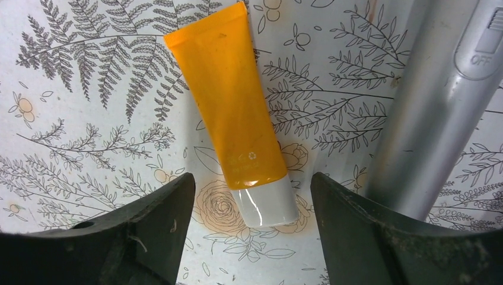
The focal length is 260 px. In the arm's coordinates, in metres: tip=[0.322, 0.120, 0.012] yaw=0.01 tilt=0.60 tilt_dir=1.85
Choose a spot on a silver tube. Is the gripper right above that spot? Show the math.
Silver tube: pixel (453, 73)
Where the gripper would land: (252, 177)
Offset right in the picture ≈ 0.083 m
Offset up in the picture ≈ 0.059 m
Picture right, in the arm's axes = (cos(yaw), sin(yaw)) = (cos(0.01), sin(0.01)) = (1.000, 0.010)
Picture up, in the arm's axes = (-sin(yaw), cos(yaw)) = (-0.010, 1.000)
Move = offset right × picture right + offset up × picture up = 0.083 × (1.000, 0.010) + 0.059 × (-0.010, 1.000) = (0.082, 0.060) m
New position = tip + move = (0.322, 0.120) + (0.082, 0.060) = (0.404, 0.180) m
Length of the move = √(0.082² + 0.060²) = 0.102 m
Lined up (within 0.02 m)? 0.102 ≥ 0.02, so no
